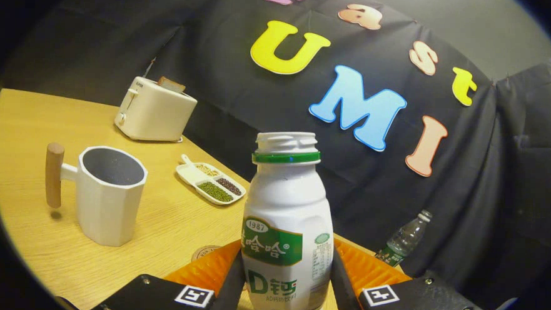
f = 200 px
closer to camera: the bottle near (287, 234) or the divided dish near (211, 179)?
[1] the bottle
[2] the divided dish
[1] the bottle
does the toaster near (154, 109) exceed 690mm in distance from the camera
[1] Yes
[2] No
[2] No
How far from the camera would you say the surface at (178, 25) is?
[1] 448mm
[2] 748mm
[2] 748mm
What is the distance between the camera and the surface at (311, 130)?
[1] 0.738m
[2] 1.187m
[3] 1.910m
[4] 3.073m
[1] 0.738m
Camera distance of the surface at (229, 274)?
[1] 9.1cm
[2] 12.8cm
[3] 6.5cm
[1] 9.1cm
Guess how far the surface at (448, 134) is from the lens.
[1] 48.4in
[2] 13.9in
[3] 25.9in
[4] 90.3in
[3] 25.9in
